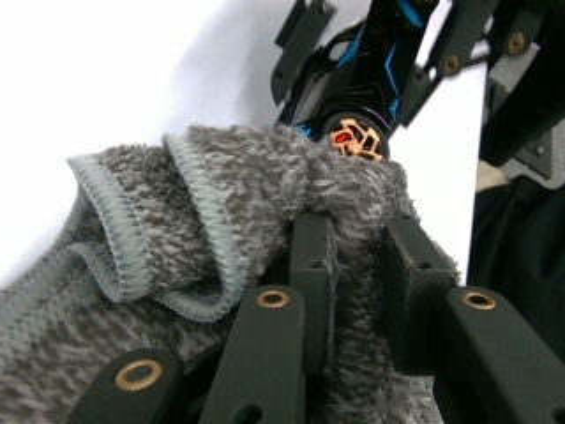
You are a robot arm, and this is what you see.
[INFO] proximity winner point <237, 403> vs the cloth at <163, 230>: Point <237, 403>.
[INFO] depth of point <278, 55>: 20.3 cm.
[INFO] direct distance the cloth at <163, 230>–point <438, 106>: 19.9 cm.
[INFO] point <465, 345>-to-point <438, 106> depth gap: 17.0 cm.
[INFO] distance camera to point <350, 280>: 9.1 cm.
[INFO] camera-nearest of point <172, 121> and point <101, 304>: Point <101, 304>.
